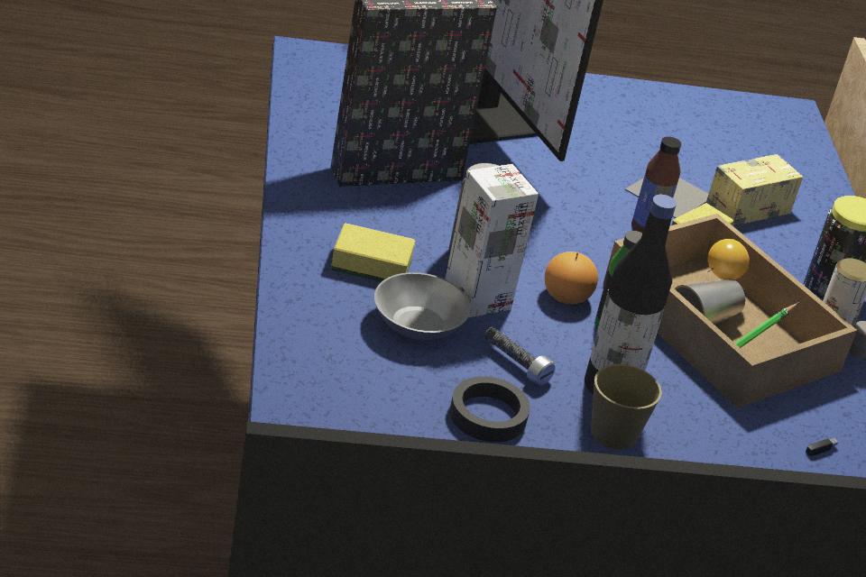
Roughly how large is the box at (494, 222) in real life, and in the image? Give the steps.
Real span ≈ 21.7 cm
Endpoints: (475, 316), (506, 165)
Span in the image = sqrt((506 - 475)^2 + (316 - 165)^2) = 154 px
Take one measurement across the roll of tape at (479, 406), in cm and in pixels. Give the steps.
Real span ≈ 9.8 cm
Endpoints: (452, 400), (526, 418)
Span in the image = sqrt((526 - 452)^2 + (418 - 400)^2) = 76 px
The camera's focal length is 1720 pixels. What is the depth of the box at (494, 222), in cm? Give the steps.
Depth = focal length * real span / span in the image = 1720 * 21.7 / 154 = 242.4 cm
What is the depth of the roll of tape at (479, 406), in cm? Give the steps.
Depth = focal length * real span / span in the image = 1720 * 9.8 / 76 = 221.8 cm
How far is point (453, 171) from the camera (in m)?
2.650
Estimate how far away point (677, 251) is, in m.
2.550
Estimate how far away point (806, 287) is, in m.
2.560
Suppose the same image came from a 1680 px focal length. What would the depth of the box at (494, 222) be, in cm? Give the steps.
Depth = focal length * real span / span in the image = 1680 * 21.7 / 154 = 236.7 cm
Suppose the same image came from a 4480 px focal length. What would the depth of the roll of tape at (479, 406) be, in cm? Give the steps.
Depth = focal length * real span / span in the image = 4480 * 9.8 / 76 = 577.7 cm
